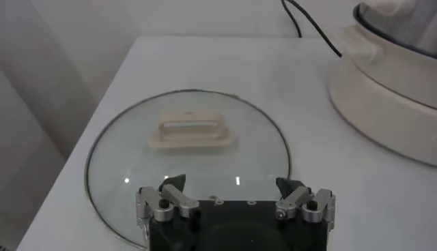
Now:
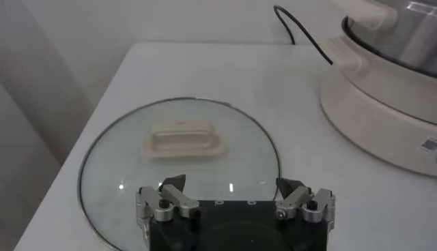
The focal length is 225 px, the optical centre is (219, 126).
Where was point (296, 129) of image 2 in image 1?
[305, 121]
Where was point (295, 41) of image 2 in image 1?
[302, 34]
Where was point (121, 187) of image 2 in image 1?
[126, 180]
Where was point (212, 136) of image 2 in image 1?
[221, 127]
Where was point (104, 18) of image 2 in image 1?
[108, 11]
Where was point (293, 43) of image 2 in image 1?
[300, 37]
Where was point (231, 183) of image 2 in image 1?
[238, 176]
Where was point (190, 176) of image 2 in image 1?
[197, 169]
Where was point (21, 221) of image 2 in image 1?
[27, 215]
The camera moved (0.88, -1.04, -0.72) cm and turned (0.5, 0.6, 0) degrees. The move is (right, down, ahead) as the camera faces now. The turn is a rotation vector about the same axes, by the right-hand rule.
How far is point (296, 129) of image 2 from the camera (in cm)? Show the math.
In image 1: (305, 121)
Lens distortion: small
With the camera's turn undone = (305, 121) rotated by (-0.5, -0.6, 0) degrees = (302, 123)
Shift in x = 302 − 296 = 6 px, too small to triangulate
Depth by eye ≈ 40.5 cm
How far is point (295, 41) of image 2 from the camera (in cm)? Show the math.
In image 1: (302, 34)
Lens distortion: small
With the camera's turn undone = (302, 34) rotated by (-0.5, -0.6, 0) degrees = (299, 37)
Shift in x = 299 − 295 = 4 px, too small to triangulate
Depth by eye ≈ 66.7 cm
